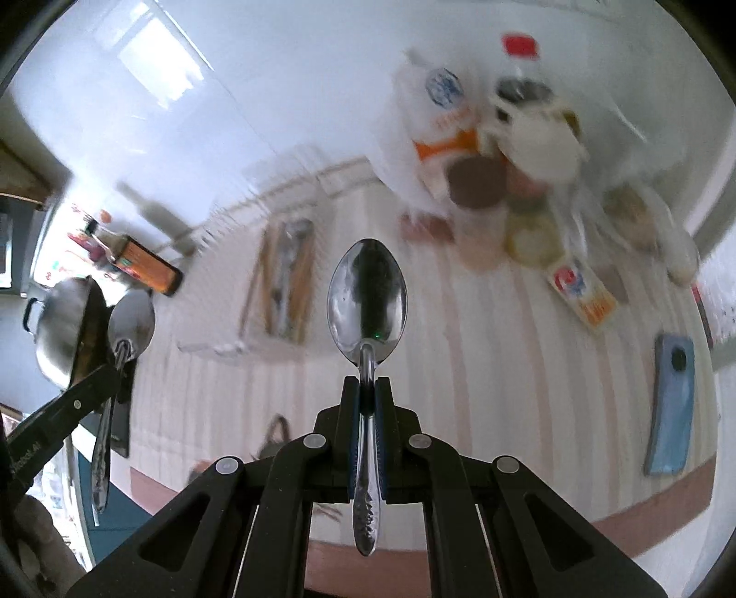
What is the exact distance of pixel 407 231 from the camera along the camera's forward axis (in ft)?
1.100

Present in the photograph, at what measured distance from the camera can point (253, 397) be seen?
33.2 centimetres

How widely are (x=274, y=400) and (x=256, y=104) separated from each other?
0.374 m

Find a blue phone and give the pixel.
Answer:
(669, 405)

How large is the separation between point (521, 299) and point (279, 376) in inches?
11.51

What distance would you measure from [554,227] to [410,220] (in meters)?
0.178

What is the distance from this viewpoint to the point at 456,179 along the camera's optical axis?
213mm

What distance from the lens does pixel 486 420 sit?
0.784 ft

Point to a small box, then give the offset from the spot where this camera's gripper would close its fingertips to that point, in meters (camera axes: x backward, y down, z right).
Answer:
(582,289), offset (-0.108, -0.062, 0.227)

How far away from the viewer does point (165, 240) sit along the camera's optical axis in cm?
49.0

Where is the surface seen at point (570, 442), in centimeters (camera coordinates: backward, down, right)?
(-19.9, 12.4, 19.4)

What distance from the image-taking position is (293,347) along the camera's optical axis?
1.112 ft

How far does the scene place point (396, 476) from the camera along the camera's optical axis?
6.5 centimetres

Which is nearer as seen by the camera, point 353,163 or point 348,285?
point 348,285

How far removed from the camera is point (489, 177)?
0.197 m

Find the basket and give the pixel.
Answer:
(212, 348)

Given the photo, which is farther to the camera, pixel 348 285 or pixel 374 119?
pixel 374 119

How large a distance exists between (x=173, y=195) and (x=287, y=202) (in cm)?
21.9

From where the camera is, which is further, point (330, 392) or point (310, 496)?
point (330, 392)

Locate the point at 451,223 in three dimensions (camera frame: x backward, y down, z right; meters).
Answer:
(-0.293, -0.099, 0.093)
